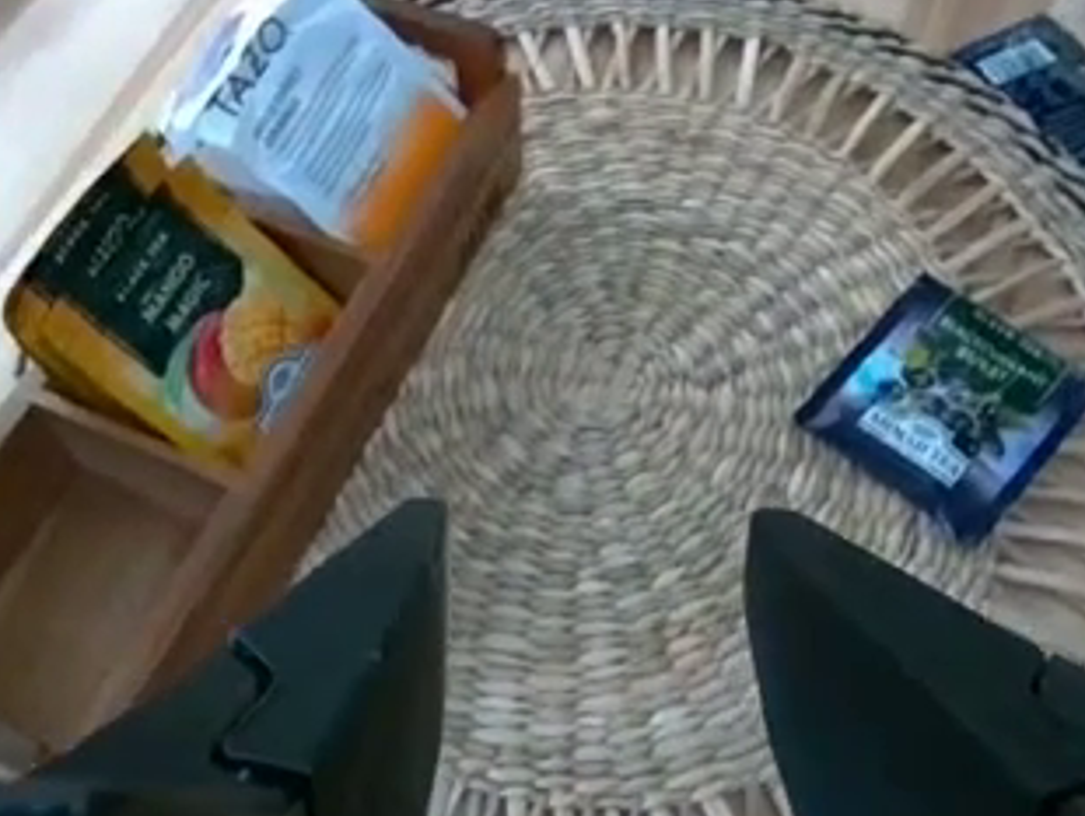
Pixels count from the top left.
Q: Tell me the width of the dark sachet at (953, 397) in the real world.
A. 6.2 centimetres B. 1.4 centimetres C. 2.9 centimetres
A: A.
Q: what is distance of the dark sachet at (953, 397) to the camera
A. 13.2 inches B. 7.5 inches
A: A.
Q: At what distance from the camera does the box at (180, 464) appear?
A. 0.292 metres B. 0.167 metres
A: A.
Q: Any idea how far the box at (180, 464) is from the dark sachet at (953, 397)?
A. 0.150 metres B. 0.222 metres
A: B.
